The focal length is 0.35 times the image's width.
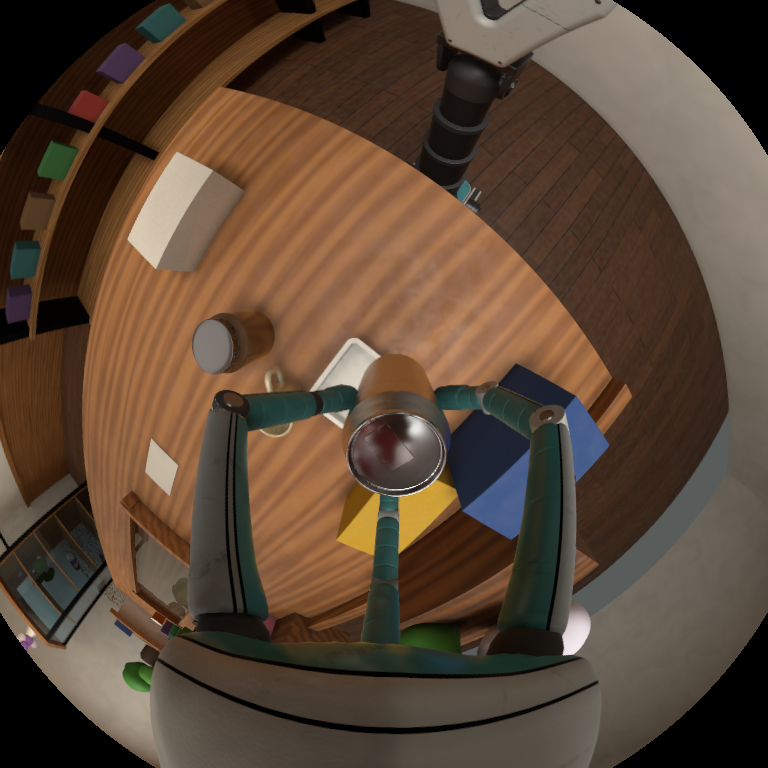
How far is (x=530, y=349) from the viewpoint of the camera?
46.7cm

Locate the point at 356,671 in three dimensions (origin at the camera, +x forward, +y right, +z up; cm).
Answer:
(1.5, -0.3, -2.7)

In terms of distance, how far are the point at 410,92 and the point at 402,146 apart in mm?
494

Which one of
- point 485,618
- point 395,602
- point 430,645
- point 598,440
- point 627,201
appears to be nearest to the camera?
point 395,602

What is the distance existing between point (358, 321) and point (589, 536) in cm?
304.7

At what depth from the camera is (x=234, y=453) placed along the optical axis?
0.066 metres

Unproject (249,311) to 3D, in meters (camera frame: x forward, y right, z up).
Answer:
(0.427, -0.240, 0.129)

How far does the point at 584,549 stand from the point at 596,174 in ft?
7.010

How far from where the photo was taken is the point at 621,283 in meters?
1.222

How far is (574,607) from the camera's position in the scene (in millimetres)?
258

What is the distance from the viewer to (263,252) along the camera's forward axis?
43.2 cm

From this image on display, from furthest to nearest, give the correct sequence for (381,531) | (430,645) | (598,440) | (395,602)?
(430,645), (598,440), (381,531), (395,602)

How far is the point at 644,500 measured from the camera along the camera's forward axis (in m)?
1.754

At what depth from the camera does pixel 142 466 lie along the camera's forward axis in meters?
0.605

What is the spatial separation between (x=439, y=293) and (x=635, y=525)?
12.167ft

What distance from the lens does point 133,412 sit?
0.547m

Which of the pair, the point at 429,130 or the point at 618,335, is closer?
the point at 429,130

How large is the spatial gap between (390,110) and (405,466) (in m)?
1.871

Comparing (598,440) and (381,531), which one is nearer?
(381,531)

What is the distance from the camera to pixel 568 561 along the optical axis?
0.122 ft

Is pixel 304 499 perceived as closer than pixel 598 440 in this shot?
No

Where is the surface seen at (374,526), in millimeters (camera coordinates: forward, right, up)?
(425, -17, -248)

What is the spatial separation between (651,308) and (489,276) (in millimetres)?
2017
